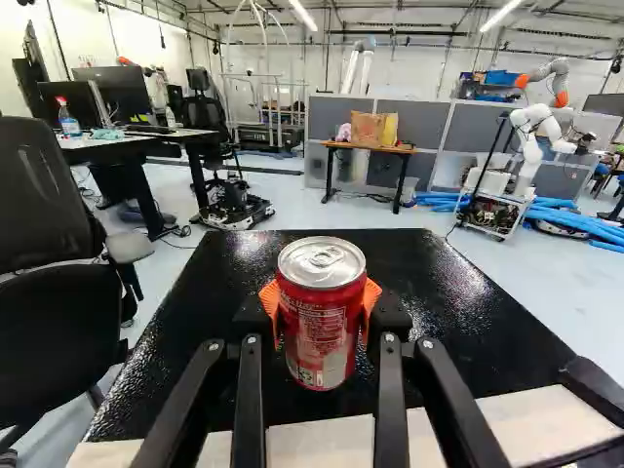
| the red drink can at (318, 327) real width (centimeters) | 5.1 |
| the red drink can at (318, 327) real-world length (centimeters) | 11.7 |
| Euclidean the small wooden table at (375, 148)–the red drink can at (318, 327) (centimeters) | 242.7 |
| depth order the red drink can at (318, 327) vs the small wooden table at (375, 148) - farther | small wooden table |
